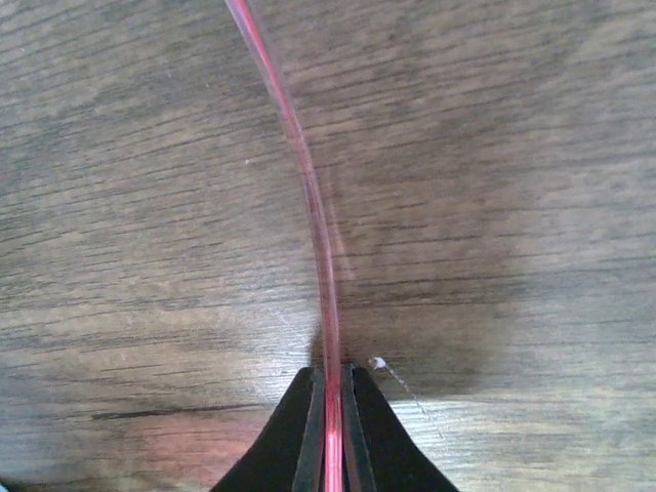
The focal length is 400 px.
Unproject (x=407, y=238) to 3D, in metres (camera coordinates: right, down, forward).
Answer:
(0.016, -0.002, 0.081)

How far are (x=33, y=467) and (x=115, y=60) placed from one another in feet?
0.450

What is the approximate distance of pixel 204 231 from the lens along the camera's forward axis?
9.0cm

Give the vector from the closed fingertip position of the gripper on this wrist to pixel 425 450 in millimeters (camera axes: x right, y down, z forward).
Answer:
(23, 17, 4)

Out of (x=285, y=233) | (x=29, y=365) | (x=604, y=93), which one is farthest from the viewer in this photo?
(x=29, y=365)

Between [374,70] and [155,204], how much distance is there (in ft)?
0.182

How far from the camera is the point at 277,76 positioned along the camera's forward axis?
0.247ft

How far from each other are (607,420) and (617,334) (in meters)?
0.022

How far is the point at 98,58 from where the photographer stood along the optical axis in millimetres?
81

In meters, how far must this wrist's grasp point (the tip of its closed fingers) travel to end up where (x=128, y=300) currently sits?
0.056

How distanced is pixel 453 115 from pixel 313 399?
0.194 feet

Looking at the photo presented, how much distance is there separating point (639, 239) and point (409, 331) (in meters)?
0.047

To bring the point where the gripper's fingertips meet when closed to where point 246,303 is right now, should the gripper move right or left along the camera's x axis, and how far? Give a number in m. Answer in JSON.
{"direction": "left", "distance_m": 0.020}

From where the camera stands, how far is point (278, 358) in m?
0.098

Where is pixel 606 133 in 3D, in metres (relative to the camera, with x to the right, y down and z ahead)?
(0.048, -0.019, 0.068)

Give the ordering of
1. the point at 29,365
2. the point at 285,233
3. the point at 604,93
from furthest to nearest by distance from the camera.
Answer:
1. the point at 29,365
2. the point at 285,233
3. the point at 604,93

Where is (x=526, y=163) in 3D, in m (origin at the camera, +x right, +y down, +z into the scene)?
(0.036, -0.015, 0.072)

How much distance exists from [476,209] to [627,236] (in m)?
0.027

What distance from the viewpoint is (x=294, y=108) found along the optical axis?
0.252 ft

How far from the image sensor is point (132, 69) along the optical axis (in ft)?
0.264

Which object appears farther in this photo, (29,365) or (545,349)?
(29,365)

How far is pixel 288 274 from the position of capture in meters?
0.089

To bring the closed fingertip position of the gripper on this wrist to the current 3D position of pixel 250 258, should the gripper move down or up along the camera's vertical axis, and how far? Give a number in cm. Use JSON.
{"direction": "up", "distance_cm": 3.2}

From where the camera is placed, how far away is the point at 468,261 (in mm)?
80

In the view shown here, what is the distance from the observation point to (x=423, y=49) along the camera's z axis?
0.069m

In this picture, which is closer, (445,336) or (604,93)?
(604,93)

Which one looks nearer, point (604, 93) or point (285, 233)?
point (604, 93)
